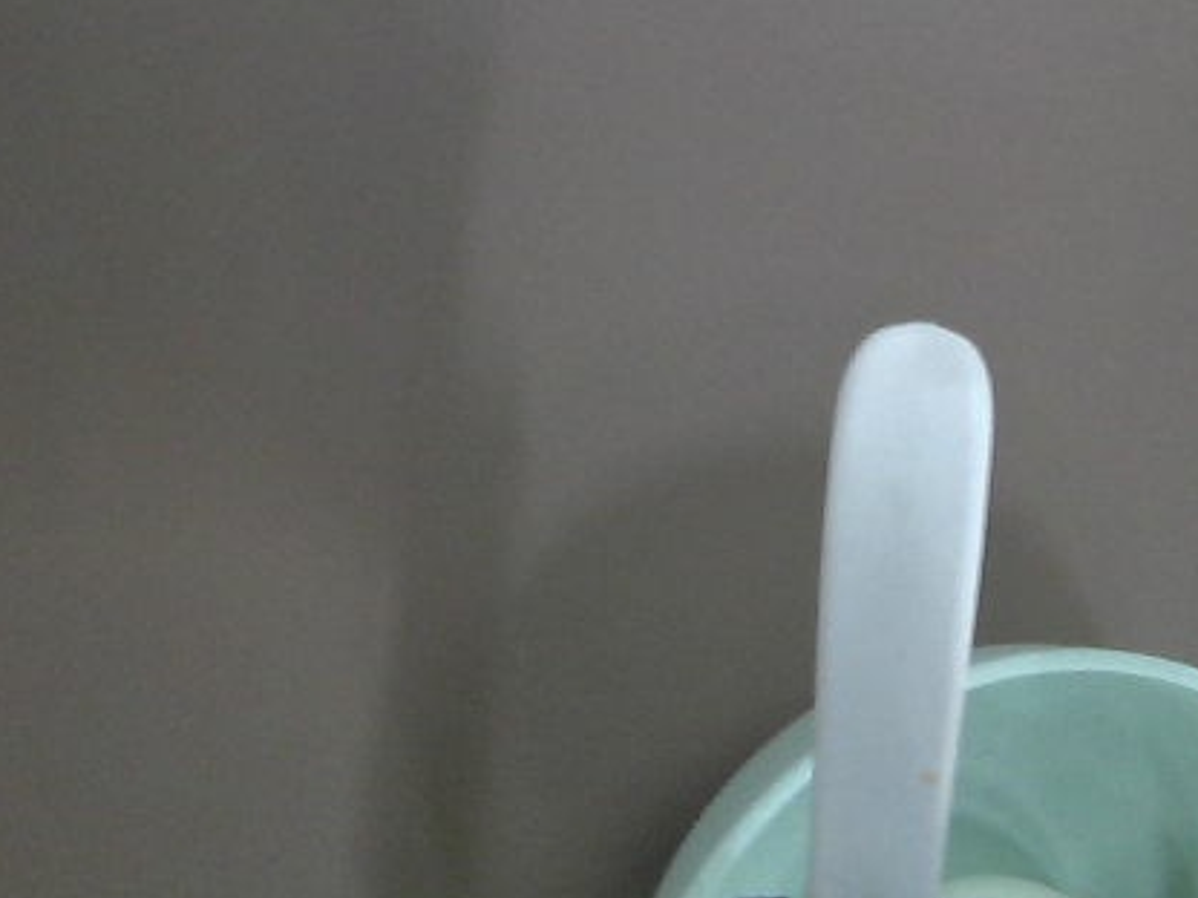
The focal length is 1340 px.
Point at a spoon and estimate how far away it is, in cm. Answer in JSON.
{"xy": [897, 628], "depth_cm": 12.0}
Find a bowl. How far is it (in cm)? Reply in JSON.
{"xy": [1187, 804], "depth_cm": 23.3}
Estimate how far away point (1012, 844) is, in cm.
25.2
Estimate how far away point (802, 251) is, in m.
0.252
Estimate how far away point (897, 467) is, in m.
0.116
